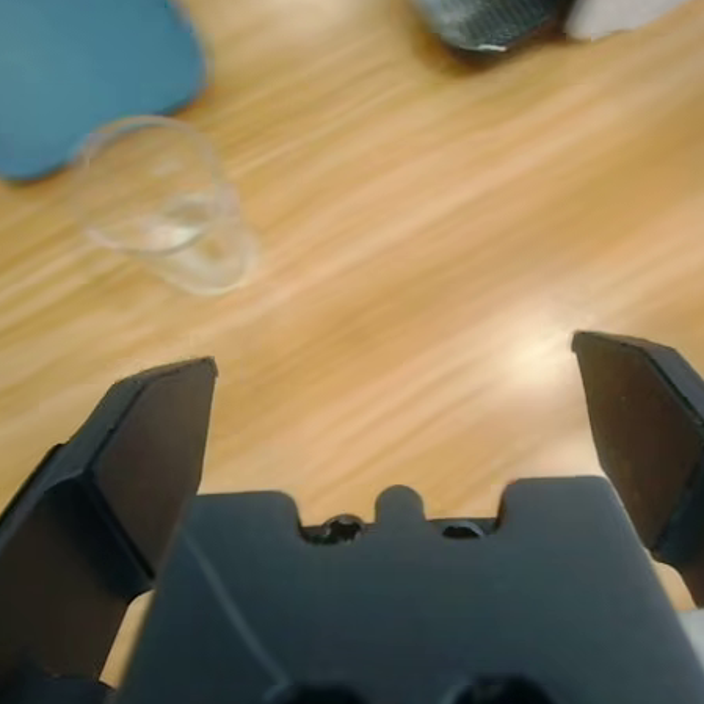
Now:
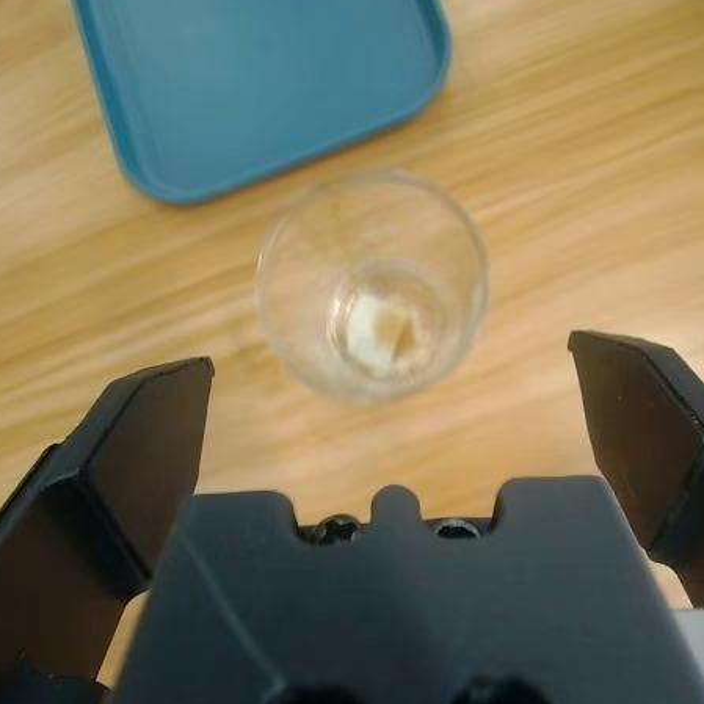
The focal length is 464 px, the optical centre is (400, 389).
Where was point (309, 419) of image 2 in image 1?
[152, 322]
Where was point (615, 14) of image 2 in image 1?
[322, 22]
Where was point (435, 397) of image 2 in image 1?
[242, 291]
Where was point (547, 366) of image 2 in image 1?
[316, 257]
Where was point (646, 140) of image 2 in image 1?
[355, 102]
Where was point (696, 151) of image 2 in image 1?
[387, 105]
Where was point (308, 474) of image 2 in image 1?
[157, 362]
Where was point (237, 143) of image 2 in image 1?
[64, 132]
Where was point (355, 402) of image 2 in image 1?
[184, 304]
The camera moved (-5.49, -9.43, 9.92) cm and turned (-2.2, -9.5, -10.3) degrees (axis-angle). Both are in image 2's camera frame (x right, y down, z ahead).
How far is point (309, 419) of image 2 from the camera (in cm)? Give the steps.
Same point in image 1: (152, 322)
Lens distortion: small
Corrected for the turn = (152, 322) rotated by (2.2, 9.5, 10.3) degrees = (258, 275)
Shift in y = 275 - 419 = -144 px
Pixels from centre = 275 - 389 = -114 px
Depth = (focal length * move down - pixels from centre * move ahead) / shift = (464 * (-9.43) - (-114) * 9.92) / (-144) = (-4375.52 - (-1130.88)) / (-144) = -3244.64 / (-144) = 22.5 cm
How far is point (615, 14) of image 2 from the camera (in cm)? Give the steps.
Same point in image 1: (322, 22)
Lens distortion: small
Corrected for the turn = (322, 22) rotated by (2.2, 9.5, 10.3) degrees = (468, -8)
Shift in x = 468 - 615 = -147 px
Pixels from centre = 468 - 400 = 68 px
Depth = (focal length * move right - pixels from centre * move ahead) / shift = (464 * (-5.49) - 68 * 9.92) / (-147) = (-2547.36 - 674.56) / (-147) = -3221.92 / (-147) = 21.9 cm
